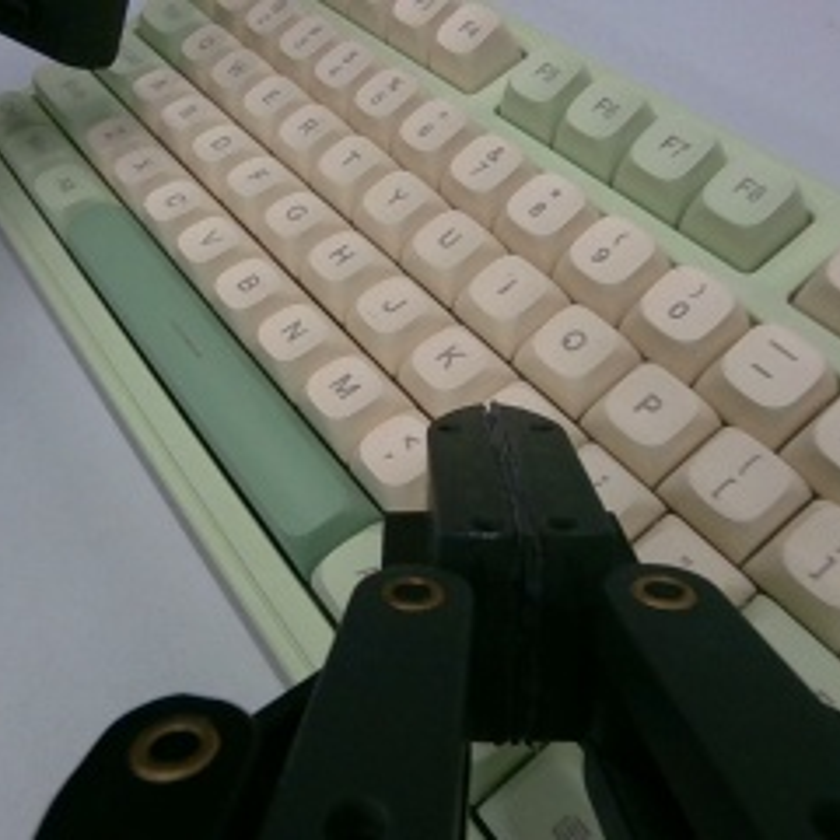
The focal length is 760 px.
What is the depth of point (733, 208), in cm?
14.8
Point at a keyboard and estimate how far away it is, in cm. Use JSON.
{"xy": [358, 218], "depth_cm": 17.7}
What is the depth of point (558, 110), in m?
0.17
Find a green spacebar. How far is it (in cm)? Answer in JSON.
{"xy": [292, 481], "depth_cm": 14.1}
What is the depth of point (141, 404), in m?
0.16
